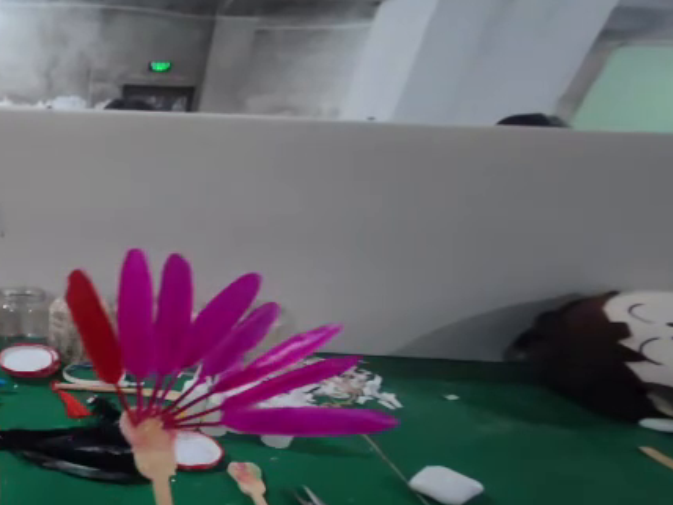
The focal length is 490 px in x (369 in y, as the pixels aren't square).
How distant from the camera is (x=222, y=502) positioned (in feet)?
1.256

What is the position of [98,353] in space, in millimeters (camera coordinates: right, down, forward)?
(-100, 55, 220)

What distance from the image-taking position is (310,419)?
25.9cm

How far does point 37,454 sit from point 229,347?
27.7 cm

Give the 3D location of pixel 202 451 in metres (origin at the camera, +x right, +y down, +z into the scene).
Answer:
(-0.099, 0.241, 0.449)

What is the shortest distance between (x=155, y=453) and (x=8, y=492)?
0.688 feet

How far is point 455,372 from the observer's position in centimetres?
87.5

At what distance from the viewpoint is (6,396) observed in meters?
0.458

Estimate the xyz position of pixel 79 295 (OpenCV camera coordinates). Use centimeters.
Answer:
(-10.6, 1.7, 21.5)

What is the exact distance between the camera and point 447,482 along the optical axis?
502 mm

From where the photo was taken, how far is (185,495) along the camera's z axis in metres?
0.374

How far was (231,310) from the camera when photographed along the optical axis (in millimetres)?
274

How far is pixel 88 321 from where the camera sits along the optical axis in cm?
21.7

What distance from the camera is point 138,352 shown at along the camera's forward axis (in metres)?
0.236
